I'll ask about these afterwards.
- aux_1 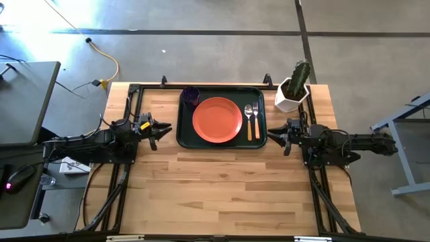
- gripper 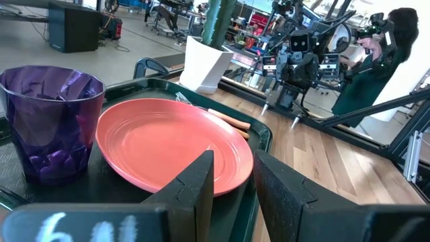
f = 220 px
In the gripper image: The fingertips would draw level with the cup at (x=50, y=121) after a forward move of 4 in.
